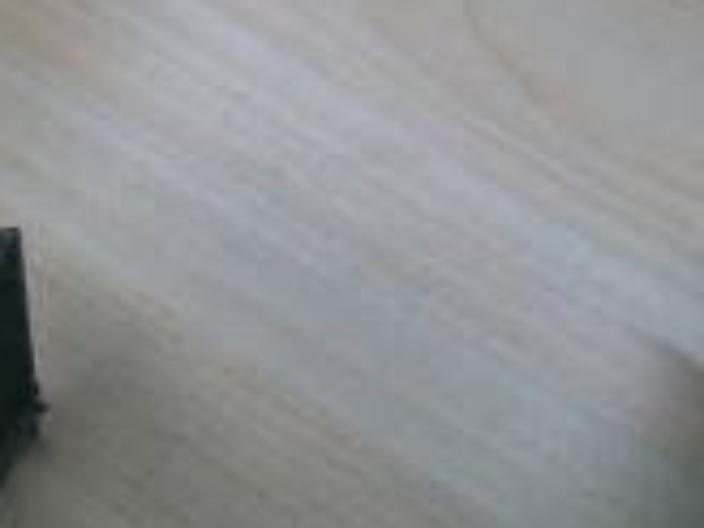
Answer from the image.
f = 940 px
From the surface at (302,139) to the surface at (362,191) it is 1.1 centimeters.
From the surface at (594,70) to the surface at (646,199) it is 2.0 centimeters.
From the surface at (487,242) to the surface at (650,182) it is 2.3 centimeters.
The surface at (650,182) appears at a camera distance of 11.9 centimeters.
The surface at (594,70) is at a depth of 12.6 centimeters.
